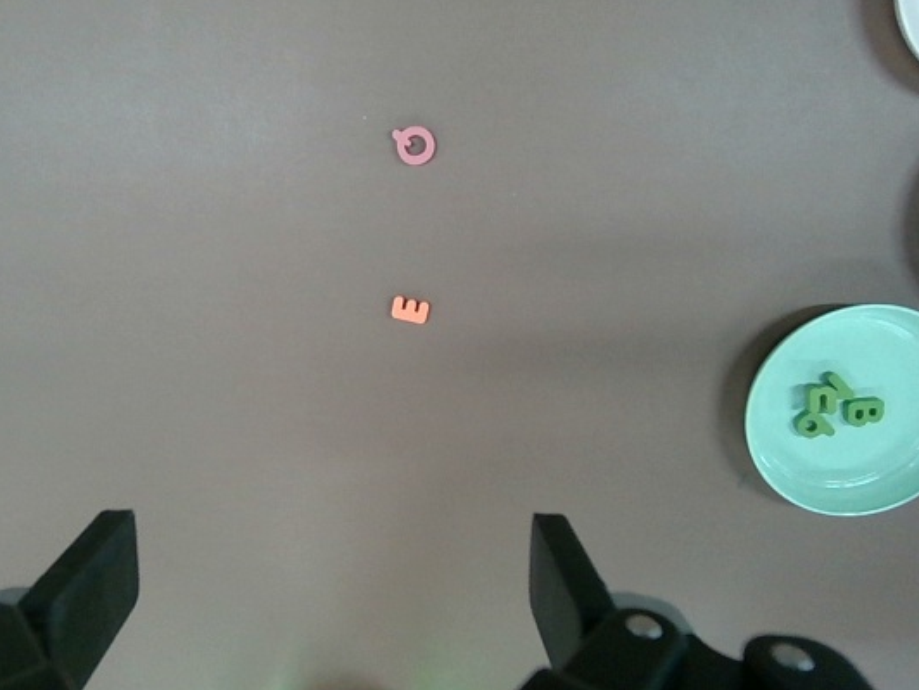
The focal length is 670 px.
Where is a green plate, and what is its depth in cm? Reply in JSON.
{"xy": [788, 455], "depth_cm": 61.9}
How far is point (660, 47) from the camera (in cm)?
56.1
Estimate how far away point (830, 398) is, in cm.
59.9
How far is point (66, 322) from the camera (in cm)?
63.2
